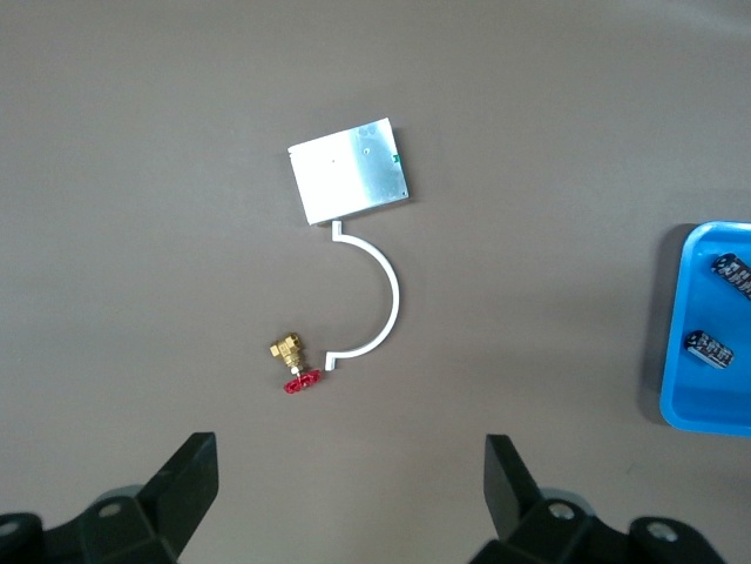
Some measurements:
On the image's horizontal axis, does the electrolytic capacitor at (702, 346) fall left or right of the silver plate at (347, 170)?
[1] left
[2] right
2
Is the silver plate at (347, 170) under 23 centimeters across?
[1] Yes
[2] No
1
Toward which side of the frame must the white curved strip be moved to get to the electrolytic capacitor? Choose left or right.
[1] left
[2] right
2
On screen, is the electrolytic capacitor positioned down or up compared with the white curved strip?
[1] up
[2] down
2
